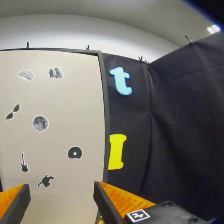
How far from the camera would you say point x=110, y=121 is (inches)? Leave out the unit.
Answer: 36.6
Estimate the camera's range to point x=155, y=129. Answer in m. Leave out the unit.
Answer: 1.071
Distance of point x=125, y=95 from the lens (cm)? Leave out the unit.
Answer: 101.0
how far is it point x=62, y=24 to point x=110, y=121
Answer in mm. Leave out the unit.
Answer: 1007
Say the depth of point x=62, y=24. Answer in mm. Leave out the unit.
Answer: 911
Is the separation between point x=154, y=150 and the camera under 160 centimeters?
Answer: yep
